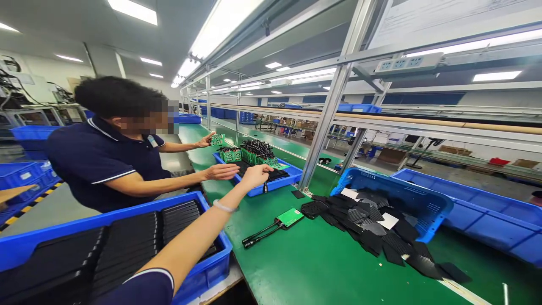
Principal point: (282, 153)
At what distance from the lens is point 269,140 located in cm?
636.3

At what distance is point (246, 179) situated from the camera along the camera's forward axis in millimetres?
369

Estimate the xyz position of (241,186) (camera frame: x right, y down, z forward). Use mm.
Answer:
(-106, 115, 352)

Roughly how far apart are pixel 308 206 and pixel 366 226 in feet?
0.72

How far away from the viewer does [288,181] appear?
0.72m

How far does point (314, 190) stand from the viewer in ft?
2.77

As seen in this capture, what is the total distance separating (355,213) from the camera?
0.54m

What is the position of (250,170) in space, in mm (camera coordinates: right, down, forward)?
(-93, 66, 397)

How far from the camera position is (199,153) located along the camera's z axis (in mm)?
2569

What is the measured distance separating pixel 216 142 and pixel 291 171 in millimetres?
546

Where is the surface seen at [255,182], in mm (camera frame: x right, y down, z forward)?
(-73, 104, 366)

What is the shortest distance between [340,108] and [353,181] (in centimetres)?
51.3

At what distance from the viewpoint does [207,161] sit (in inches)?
101.48

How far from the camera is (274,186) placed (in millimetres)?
667

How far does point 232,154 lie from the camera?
2.978 ft
